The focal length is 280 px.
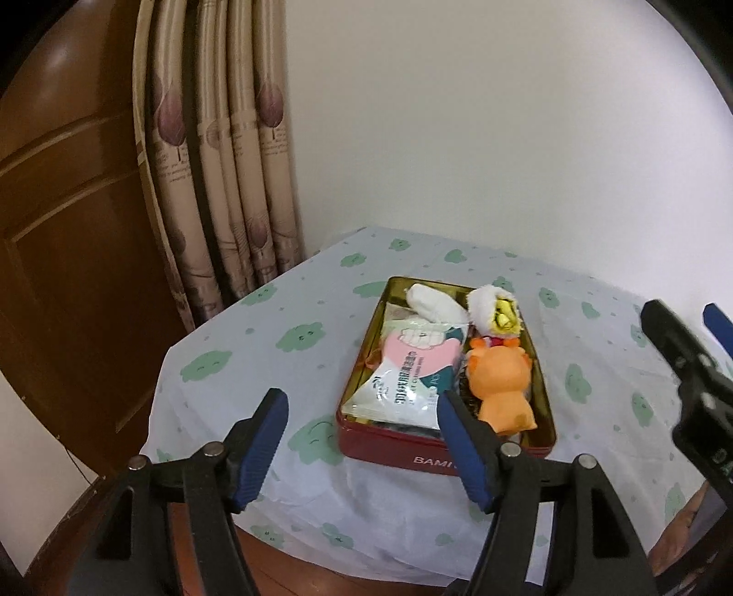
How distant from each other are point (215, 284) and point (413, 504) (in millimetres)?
679

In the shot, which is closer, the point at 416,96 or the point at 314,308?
the point at 314,308

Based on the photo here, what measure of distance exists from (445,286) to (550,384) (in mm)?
192

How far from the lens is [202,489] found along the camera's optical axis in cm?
5.3

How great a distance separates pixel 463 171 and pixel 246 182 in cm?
54.6

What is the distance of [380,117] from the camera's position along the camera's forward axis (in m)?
0.548

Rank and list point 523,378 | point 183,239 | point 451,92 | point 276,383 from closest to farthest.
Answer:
point 523,378 → point 276,383 → point 451,92 → point 183,239

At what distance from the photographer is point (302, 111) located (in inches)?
24.38

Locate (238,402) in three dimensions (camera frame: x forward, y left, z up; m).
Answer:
(0.262, 0.125, -0.090)

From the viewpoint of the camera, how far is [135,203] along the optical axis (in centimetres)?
49.3

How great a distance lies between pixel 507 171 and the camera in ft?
1.602

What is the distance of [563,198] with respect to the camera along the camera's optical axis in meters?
0.451

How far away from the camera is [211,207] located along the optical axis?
0.588 metres

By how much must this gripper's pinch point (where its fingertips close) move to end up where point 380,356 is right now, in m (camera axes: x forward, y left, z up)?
(0.128, -0.019, -0.004)

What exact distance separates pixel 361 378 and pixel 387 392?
0.098 ft

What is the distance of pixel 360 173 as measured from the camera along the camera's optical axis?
66.0cm

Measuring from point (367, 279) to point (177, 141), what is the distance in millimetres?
522

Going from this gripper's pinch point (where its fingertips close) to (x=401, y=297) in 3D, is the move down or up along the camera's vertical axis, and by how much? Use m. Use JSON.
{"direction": "up", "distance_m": 0.059}

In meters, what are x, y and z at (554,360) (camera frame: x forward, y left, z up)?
(0.310, -0.261, -0.061)

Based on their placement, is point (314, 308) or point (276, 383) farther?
point (314, 308)

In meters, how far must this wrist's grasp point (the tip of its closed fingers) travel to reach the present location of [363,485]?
0.122

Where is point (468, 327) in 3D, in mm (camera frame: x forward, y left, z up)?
(286, -116, -12)

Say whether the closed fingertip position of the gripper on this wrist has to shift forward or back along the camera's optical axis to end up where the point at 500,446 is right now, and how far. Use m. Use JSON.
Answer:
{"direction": "back", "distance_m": 0.058}

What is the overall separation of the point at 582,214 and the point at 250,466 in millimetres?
692

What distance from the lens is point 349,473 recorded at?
20.6cm

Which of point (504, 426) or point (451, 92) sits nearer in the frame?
point (504, 426)

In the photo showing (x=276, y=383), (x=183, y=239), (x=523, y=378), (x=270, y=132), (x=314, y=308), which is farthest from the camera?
(x=270, y=132)
